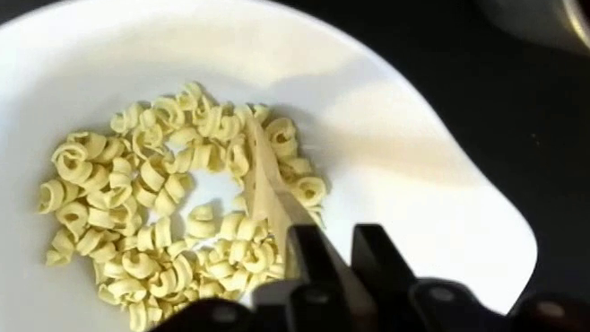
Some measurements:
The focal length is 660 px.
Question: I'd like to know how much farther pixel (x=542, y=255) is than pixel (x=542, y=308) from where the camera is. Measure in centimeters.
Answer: 36.0

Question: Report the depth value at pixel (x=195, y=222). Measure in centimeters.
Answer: 41.6

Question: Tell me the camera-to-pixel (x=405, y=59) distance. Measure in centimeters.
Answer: 44.5

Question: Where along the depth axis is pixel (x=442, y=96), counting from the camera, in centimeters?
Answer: 45.2

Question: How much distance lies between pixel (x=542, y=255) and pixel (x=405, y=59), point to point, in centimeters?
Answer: 17.3

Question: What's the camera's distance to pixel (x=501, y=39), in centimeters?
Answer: 44.8

